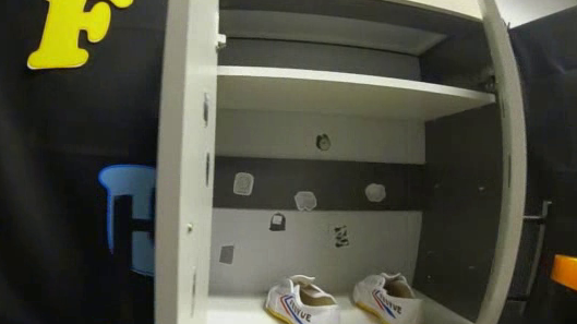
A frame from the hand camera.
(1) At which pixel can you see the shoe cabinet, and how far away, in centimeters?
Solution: (x=340, y=94), 57.9 centimeters
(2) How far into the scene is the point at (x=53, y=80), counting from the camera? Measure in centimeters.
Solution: 74.5
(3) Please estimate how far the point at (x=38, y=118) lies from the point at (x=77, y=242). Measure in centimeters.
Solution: 39.3
